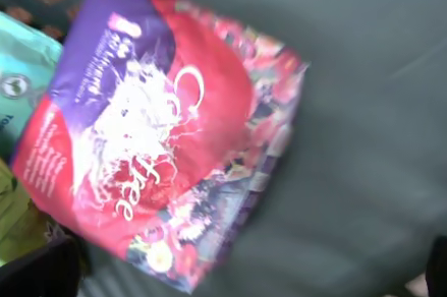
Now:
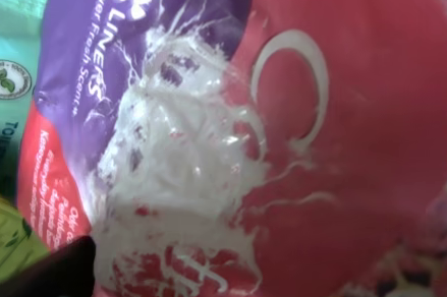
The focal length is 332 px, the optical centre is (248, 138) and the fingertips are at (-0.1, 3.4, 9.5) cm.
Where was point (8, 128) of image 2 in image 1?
[5, 119]
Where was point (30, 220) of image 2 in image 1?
[23, 173]
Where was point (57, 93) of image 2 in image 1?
[65, 91]
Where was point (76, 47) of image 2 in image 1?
[82, 68]
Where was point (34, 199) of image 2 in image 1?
[31, 157]
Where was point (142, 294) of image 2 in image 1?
[112, 193]
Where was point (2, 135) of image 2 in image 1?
out of view
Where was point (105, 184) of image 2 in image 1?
[98, 133]
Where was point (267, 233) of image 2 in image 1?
[179, 147]
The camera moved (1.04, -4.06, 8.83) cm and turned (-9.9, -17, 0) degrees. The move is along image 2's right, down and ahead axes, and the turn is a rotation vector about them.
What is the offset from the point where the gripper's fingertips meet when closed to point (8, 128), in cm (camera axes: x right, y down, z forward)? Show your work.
Same point in image 1: (5, 119)
Lens distortion: small
With the camera's turn undone = (5, 119) rotated by (9.9, 17, 0) degrees = (129, 67)
Shift in x = 129 - 8 = 121 px
Pixels from centre = 129 - 248 = -119 px
Depth = (focal length × move right - pixels from centre × move ahead) / shift = (332 × 1.04 - (-119) × 8.83) / 121 = (345.28 - (-1050.77)) / 121 = 1396.05 / 121 = 11.5 cm
Right of the camera = (x - centre x) × depth / focal length = (8 - 248) × 11.5 / 332 = -8.3 cm
Down from the camera = (y - centre y) × depth / focal length = (128 - 138) × 11.5 / 332 = -0.3 cm
Offset = (right, down, depth) - fingertips = (-8.3, -0.3, 11.5) - (-0.1, 3.4, 9.5) = (-8.2, -3.7, 2.0) cm
Between the fingers? no
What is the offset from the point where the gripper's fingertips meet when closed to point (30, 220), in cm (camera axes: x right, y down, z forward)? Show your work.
Same point in image 1: (23, 173)
Lens distortion: small
With the camera's turn undone = (23, 173) rotated by (9.9, 17, 0) degrees = (146, 114)
Shift in x = 146 - 30 = 116 px
Pixels from centre = 146 - 248 = -102 px
Depth = (focal length × move right - pixels from centre × move ahead) / shift = (332 × 1.04 - (-102) × 8.83) / 116 = (345.28 - (-900.66)) / 116 = 1245.94 / 116 = 10.7 cm
Right of the camera = (x - centre x) × depth / focal length = (30 - 248) × 10.7 / 332 = -7.0 cm
Down from the camera = (y - centre y) × depth / focal length = (220 - 138) × 10.7 / 332 = 2.6 cm
Offset = (right, down, depth) - fingertips = (-7.0, 2.6, 10.7) - (-0.1, 3.4, 9.5) = (-6.9, -0.8, 1.2) cm
Between the fingers? no
